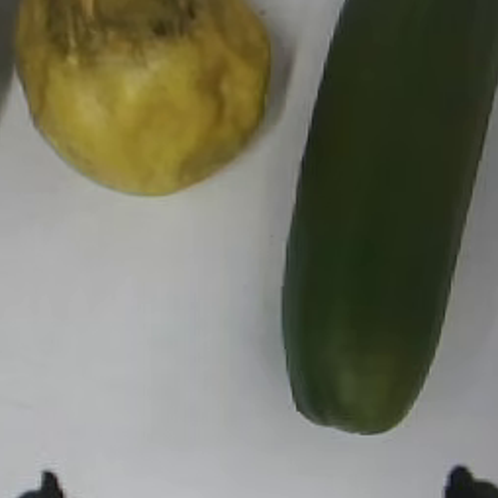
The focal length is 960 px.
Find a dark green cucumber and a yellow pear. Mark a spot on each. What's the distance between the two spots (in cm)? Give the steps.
Dark green cucumber: pixel (404, 97), depth ≈ 24.9 cm
Yellow pear: pixel (144, 55), depth ≈ 22.9 cm
Difference in the image plane ≈ 6.5 cm
Depth difference = 24.9 - 22.9 = 2.0 cm
Straight-line distance = √(difference in the image plane² + depth difference²) = √(6.5² + 2.0²) = 6.8 cm
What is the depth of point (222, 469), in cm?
27.7
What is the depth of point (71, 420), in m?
0.282
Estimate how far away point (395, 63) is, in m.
0.251
